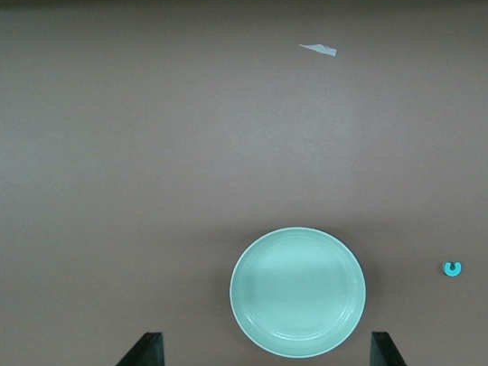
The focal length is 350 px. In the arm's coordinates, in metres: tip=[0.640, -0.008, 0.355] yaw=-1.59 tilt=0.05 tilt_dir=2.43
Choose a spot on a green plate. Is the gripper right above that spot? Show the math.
Green plate: pixel (298, 285)
Going straight down, the gripper lands at: (290, 218)
Gap right in the image ≈ 0.010 m
Gap up in the image ≈ -0.100 m
Image right, in the arm's axes = (cos(yaw), sin(yaw)) = (cos(-1.59), sin(-1.59)) = (-0.019, -1.000)
Image up, in the arm's axes = (-sin(yaw), cos(yaw)) = (1.000, -0.019)
Move = gap right × image right + gap up × image up = 0.010 × (-0.019, -1.000) + (-0.100) × (1.000, -0.019) = (-0.100, -0.008) m
Target = tip + move = (0.640, -0.008) + (-0.100, -0.008) = (0.540, -0.016) m
Distance to move = √((-0.100)² + (-0.008)²) = 0.100 m
Lined up (within 0.02 m)? 0.100 ≥ 0.02, so no
